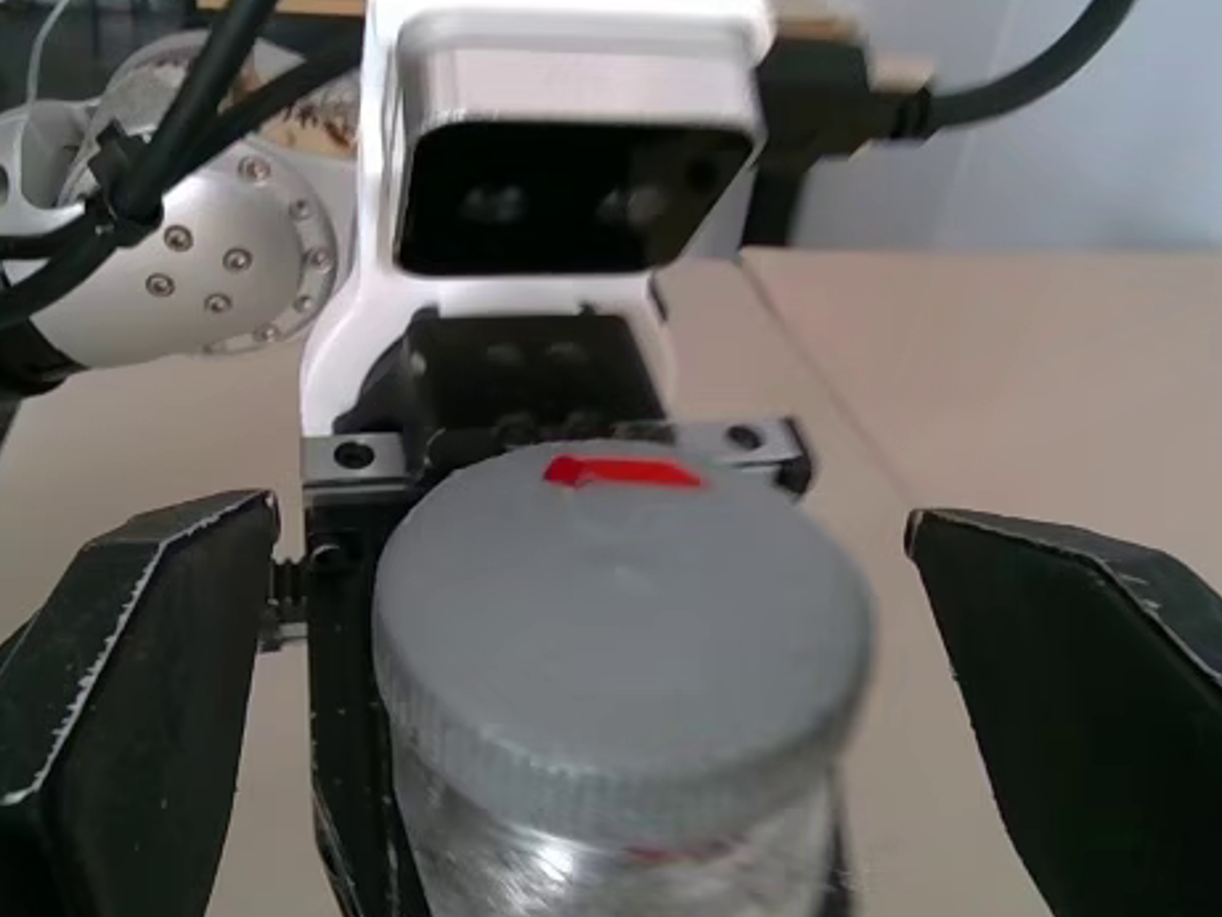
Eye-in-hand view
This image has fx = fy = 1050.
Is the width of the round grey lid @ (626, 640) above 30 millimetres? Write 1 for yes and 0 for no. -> 1
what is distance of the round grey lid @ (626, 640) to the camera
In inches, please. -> Roughly 4 inches.
